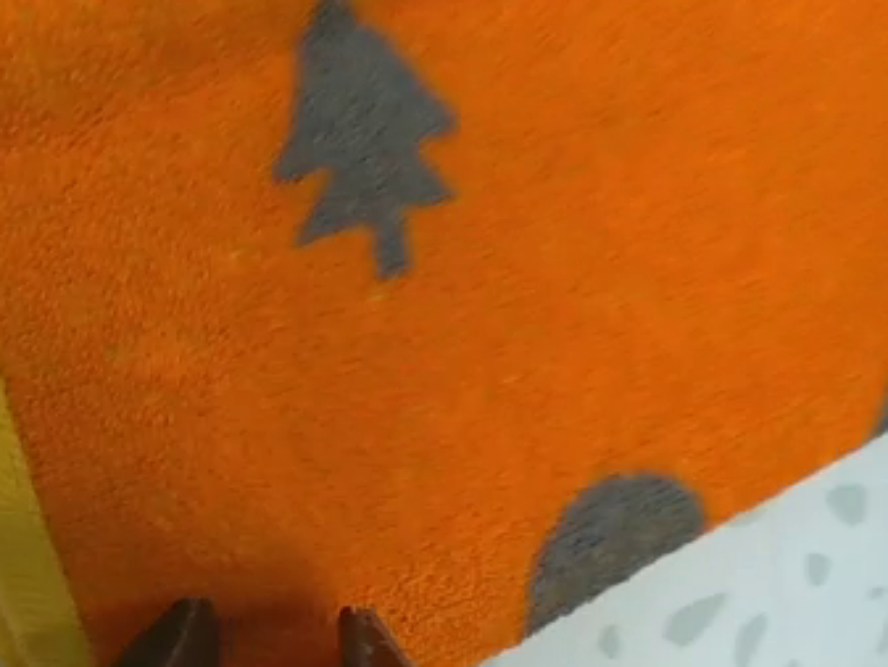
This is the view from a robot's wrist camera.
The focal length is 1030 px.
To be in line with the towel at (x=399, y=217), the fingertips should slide 18 mm to the right.
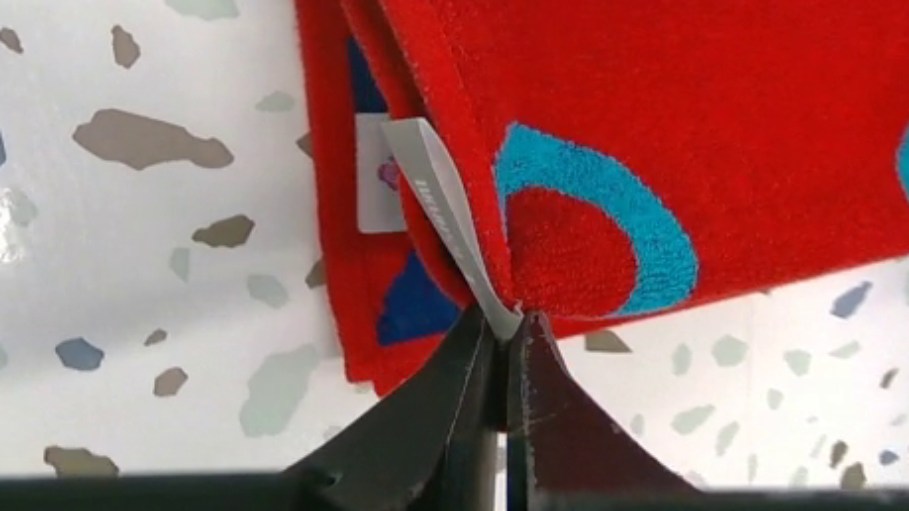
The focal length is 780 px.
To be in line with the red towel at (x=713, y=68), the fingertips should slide 54 mm to the right.
